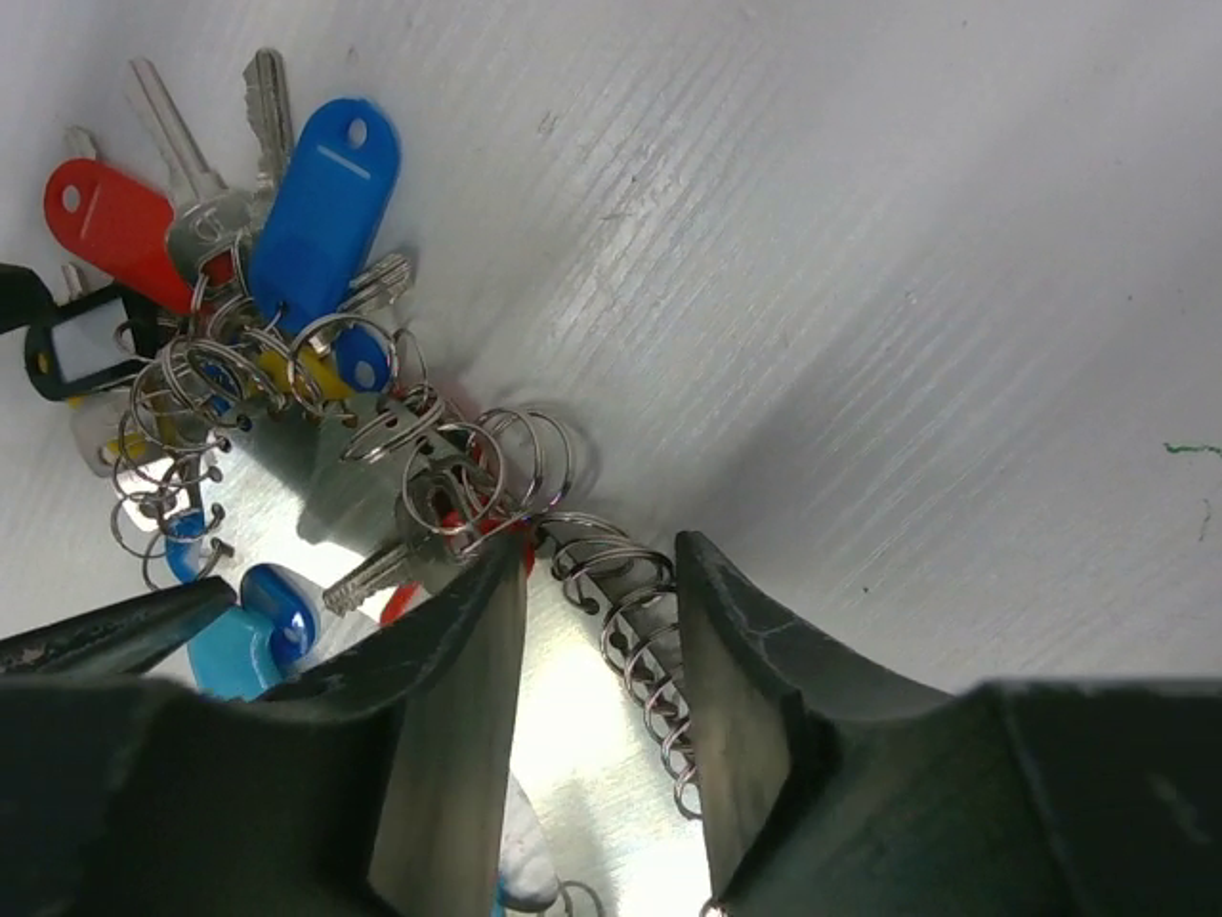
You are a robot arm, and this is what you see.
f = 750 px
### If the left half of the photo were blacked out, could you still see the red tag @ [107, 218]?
no

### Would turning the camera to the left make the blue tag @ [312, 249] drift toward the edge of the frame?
no

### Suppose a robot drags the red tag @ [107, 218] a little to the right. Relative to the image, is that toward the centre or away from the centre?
toward the centre

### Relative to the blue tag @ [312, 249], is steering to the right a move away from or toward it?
away from

